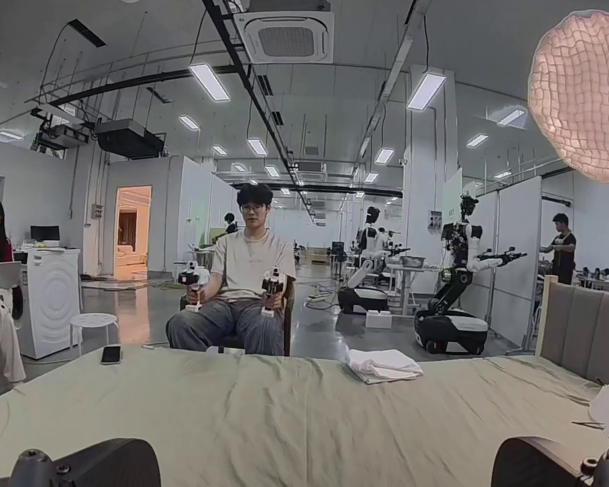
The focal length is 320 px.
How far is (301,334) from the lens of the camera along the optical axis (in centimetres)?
332.7

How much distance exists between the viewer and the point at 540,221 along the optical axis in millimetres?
2453

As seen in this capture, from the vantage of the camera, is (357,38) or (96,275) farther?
(96,275)

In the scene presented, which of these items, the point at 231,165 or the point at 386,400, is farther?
the point at 231,165

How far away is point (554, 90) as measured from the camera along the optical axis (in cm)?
113.7

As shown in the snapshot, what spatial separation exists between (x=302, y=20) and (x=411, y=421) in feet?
11.639

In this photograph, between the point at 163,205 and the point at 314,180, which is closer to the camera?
the point at 163,205

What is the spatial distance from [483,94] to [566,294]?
23.685 ft

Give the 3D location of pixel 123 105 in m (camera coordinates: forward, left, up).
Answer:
(6.556, 4.435, 3.519)

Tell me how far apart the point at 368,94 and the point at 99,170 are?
6.749 meters

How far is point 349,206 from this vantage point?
775.8 cm

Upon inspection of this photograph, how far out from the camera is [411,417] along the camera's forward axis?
70.5 centimetres

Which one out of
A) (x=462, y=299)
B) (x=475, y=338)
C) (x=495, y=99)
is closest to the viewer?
(x=475, y=338)

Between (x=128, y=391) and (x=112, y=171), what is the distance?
25.509 feet

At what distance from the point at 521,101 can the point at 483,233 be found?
5.115 metres

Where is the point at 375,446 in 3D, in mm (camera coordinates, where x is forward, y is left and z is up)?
(585, -154, -447)

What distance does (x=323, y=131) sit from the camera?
8357 millimetres

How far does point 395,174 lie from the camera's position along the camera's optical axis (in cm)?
784.9

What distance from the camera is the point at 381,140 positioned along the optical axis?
293.09 inches

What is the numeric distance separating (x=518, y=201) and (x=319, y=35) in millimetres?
2819

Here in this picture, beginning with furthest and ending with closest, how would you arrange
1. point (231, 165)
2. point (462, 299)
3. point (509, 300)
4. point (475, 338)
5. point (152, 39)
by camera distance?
point (231, 165)
point (152, 39)
point (462, 299)
point (509, 300)
point (475, 338)

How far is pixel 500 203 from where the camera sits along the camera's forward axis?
10.855ft

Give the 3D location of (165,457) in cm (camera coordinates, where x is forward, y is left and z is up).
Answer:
(50.3, 29.8, -42.5)
